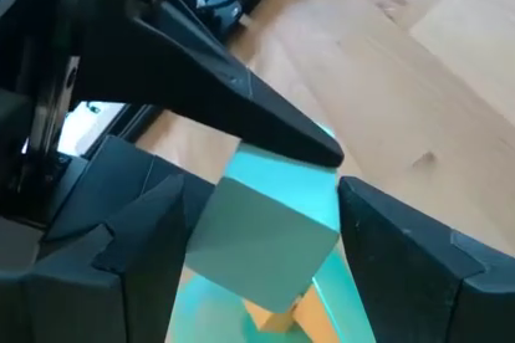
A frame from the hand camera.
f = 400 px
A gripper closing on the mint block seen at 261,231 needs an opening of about 3.2 cm.
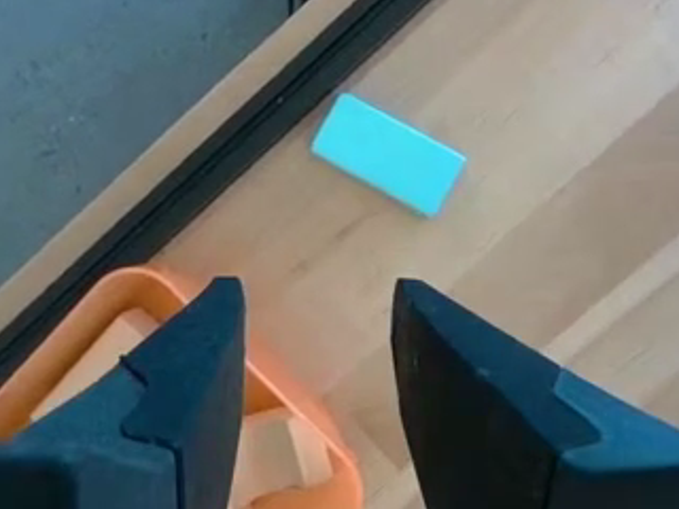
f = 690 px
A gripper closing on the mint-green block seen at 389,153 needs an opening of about 3.0 cm.
